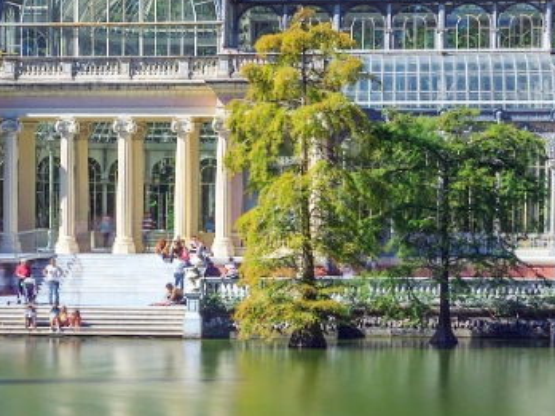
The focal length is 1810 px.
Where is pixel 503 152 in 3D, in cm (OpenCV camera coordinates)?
(699, -175, 5667)

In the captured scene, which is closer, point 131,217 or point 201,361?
point 201,361

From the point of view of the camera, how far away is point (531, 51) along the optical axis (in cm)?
6925

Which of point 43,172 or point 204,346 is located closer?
point 204,346

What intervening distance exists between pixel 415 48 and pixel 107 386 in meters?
30.2

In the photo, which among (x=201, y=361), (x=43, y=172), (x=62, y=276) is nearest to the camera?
(x=201, y=361)

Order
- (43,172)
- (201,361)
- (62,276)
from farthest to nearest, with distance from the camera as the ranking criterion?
(43,172), (62,276), (201,361)

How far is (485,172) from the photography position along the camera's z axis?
55943mm

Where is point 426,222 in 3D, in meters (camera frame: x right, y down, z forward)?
(4.54, 0.43, 55.71)

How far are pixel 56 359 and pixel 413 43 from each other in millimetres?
26313

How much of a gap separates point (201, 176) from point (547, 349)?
71.2ft

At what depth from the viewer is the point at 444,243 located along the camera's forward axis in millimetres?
55306

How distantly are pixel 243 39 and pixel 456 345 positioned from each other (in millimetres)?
20472

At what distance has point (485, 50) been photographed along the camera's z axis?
69.9 m

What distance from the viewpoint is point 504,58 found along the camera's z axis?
68.7 metres

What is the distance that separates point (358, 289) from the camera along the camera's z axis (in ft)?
183

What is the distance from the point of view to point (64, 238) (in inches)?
2609

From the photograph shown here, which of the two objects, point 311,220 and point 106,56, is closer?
point 311,220

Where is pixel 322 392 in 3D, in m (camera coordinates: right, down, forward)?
(1.07, 4.40, 43.57)

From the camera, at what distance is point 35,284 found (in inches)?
2319

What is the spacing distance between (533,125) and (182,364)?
2141 cm

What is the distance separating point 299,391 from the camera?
43.9 meters

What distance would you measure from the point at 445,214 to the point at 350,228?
3664mm
